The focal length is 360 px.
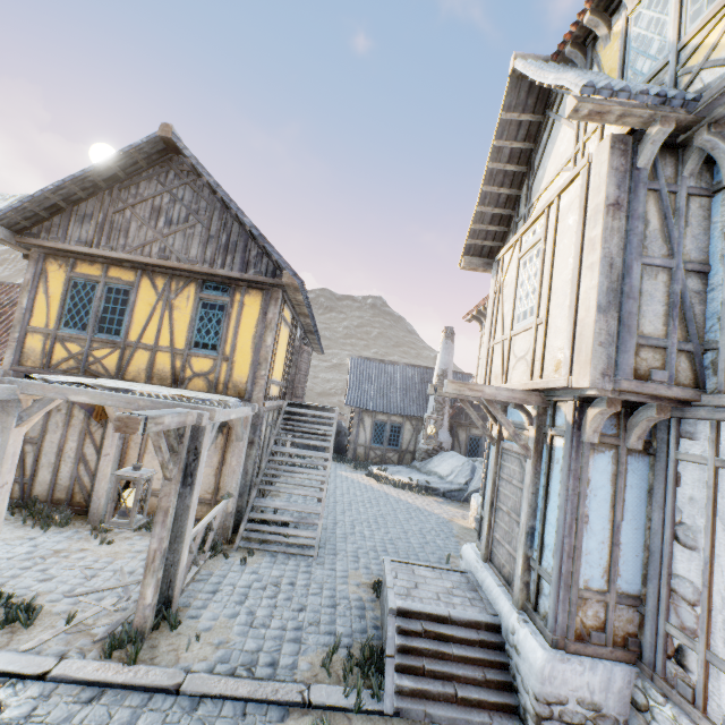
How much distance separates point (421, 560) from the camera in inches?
335

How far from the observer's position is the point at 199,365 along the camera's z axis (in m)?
8.64

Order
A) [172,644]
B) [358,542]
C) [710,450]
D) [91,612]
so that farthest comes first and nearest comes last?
[358,542], [91,612], [172,644], [710,450]

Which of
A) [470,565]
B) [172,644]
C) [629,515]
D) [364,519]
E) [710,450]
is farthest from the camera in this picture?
[364,519]

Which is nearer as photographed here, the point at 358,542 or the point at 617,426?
the point at 617,426

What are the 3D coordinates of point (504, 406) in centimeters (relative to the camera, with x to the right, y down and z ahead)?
(261, 80, 666)

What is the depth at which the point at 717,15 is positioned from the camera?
147 inches

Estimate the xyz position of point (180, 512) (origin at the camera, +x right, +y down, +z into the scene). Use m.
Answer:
(-2.69, 2.22, 5.36)

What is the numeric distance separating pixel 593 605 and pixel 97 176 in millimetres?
11882

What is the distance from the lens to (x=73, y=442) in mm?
8320

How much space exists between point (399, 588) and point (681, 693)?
325 centimetres

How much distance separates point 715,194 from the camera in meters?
4.07

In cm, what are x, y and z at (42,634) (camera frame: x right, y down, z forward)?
(-402, 343, 456)

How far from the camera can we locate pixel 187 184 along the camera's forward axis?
875 centimetres

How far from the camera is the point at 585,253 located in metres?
4.42

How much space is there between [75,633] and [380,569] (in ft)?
17.0

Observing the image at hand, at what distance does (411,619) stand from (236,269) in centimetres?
773

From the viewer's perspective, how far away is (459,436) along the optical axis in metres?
19.6

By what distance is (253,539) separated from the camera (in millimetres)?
8250

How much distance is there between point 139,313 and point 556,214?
887 centimetres

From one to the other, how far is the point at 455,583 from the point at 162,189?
1038 centimetres

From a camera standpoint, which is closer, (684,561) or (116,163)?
(684,561)
